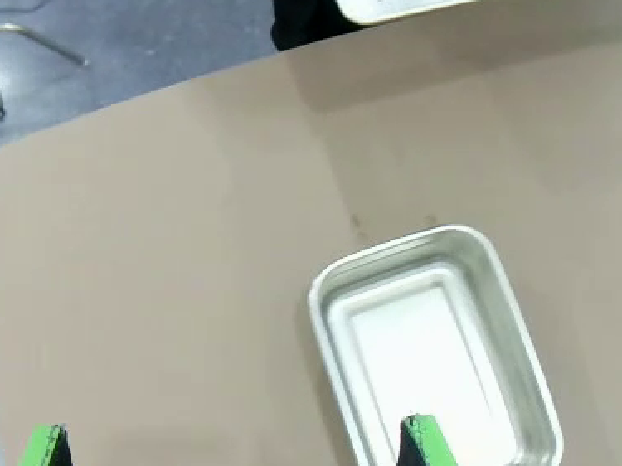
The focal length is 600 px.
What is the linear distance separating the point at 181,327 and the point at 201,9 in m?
1.307

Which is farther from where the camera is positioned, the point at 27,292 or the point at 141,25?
the point at 141,25

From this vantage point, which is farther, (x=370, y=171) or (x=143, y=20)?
(x=143, y=20)

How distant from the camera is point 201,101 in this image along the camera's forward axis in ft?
1.629

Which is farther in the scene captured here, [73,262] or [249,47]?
[249,47]

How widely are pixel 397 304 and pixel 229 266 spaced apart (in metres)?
0.128

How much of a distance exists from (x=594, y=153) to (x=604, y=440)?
0.768 ft

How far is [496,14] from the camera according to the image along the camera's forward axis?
1.700 ft

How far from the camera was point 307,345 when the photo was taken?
1.412 feet

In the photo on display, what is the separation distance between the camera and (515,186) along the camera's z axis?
46.4 cm

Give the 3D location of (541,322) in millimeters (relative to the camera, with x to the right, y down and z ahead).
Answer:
(175, 65, 430)

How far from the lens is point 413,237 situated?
406mm

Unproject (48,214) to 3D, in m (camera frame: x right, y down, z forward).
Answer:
(-0.218, -0.017, 0.469)

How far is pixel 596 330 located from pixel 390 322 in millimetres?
163

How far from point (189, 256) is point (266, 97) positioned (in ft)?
0.489

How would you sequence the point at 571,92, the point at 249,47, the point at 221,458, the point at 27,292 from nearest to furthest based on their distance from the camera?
the point at 221,458 < the point at 27,292 < the point at 571,92 < the point at 249,47

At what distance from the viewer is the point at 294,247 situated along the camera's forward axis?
0.454m

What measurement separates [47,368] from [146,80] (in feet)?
3.863

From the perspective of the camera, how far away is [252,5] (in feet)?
5.034

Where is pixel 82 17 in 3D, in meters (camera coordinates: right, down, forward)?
(-0.638, -0.622, 1.552)

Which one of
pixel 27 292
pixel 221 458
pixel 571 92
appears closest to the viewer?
pixel 221 458

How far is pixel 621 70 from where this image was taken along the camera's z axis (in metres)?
0.498

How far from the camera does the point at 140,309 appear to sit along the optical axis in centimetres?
44.2
